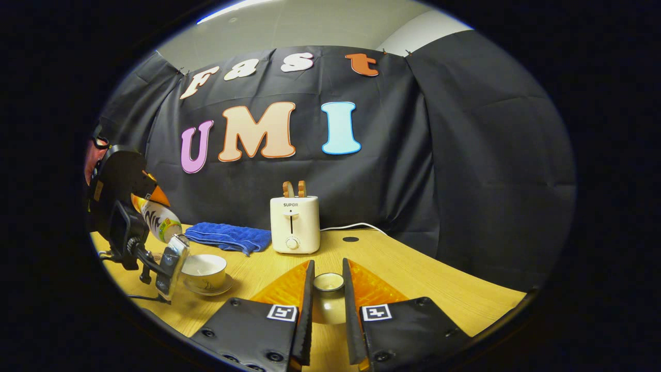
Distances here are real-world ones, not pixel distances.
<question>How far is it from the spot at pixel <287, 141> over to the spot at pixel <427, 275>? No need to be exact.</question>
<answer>about 77 cm</answer>
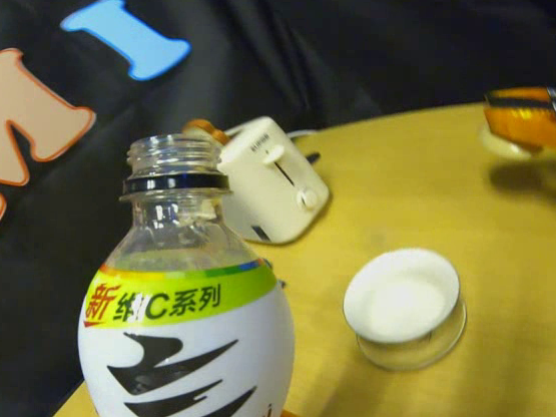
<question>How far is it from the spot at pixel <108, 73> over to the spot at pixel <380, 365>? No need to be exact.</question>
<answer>about 76 cm</answer>
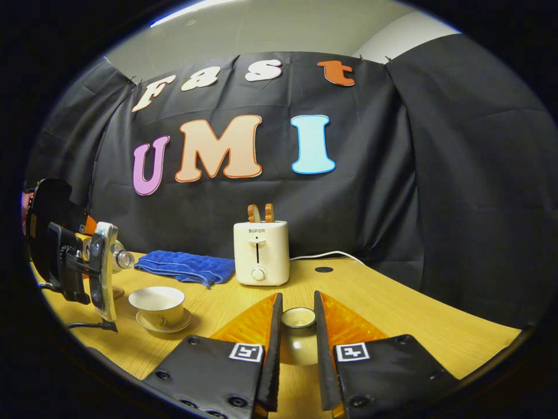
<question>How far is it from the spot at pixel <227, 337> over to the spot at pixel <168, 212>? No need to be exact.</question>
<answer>about 87 cm</answer>
